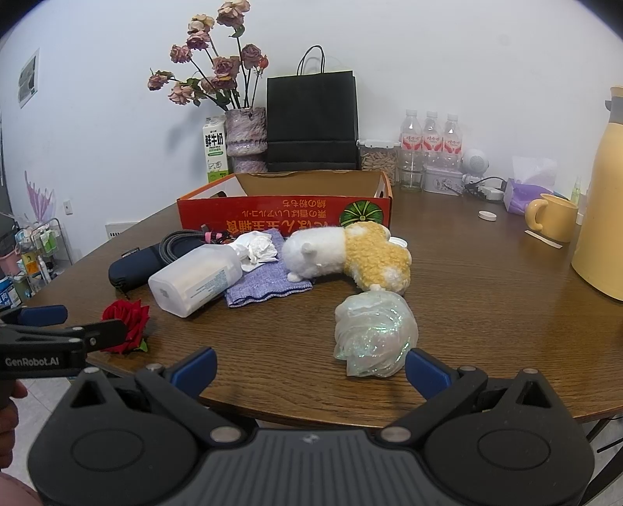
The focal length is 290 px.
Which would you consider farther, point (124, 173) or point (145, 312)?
point (124, 173)

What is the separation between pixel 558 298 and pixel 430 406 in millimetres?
345

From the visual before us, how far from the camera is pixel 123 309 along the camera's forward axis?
23.2 cm

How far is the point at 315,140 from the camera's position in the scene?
2.412 ft

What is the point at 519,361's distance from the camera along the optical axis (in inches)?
7.79

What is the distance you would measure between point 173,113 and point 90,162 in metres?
0.619

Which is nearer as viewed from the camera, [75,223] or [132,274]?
[132,274]

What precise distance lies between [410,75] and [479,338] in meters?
0.800

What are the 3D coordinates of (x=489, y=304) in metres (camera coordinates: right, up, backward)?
(0.191, -0.025, -0.271)

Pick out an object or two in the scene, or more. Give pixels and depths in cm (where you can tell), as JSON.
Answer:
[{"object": "yellow thermos", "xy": [600, 195]}, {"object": "yellow mug", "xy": [553, 218], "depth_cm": 42.0}]

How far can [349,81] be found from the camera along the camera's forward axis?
2.045 feet

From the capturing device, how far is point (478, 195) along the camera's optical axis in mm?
694

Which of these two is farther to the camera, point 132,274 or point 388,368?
point 132,274

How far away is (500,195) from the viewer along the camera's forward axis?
0.664 m

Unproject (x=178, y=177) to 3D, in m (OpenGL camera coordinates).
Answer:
(-0.528, 0.410, -1.005)

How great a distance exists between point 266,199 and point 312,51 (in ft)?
2.189

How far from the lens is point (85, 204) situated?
1.189 meters

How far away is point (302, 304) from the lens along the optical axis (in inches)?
11.32
